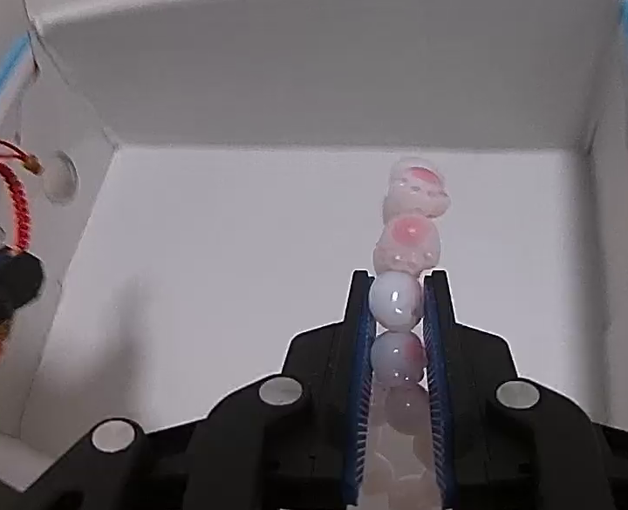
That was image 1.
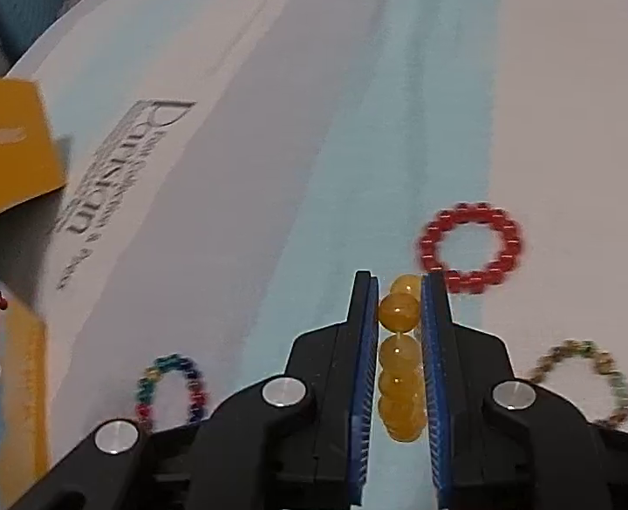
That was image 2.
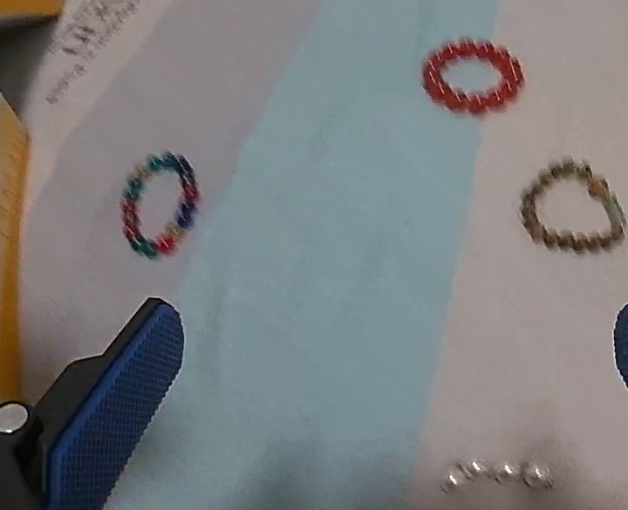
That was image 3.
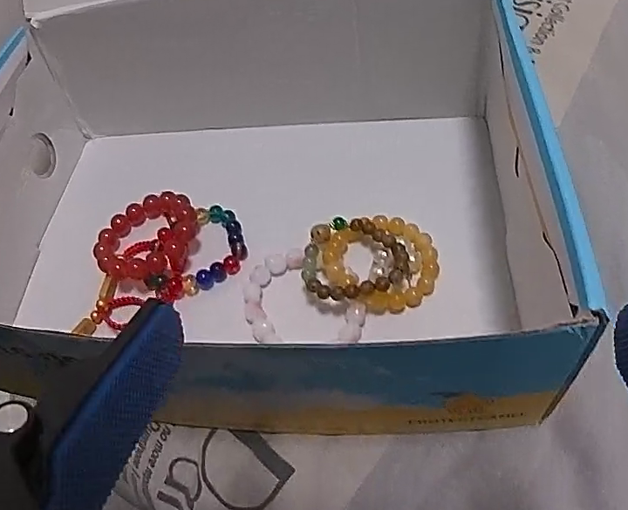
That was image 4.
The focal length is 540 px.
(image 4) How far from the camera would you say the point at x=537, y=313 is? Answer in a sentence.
I'd estimate 22.8 centimeters.

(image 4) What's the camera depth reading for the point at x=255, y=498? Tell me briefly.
Somewhere near 25.9 centimeters.

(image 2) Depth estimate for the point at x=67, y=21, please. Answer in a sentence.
The camera is 89.7 centimeters from the point at x=67, y=21.

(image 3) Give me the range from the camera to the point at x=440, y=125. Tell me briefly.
32.6 centimeters from the camera.

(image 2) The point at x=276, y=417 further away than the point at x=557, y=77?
no

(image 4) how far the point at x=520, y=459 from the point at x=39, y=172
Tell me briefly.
Roughly 36.7 centimeters.

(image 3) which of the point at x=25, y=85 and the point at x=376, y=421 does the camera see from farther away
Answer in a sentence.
My answer is the point at x=25, y=85.

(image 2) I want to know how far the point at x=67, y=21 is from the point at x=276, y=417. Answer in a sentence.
I get 105.5 centimeters.

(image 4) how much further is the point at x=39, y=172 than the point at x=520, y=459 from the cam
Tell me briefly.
13.4 centimeters, approximately.

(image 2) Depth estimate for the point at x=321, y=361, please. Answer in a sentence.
I'd estimate 9.1 centimeters.

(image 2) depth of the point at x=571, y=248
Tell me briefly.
Estimated at 32.3 centimeters.

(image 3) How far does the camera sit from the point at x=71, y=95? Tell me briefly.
Maybe 40.2 centimeters.

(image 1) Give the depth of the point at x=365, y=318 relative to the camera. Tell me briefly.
Around 11.0 centimeters.

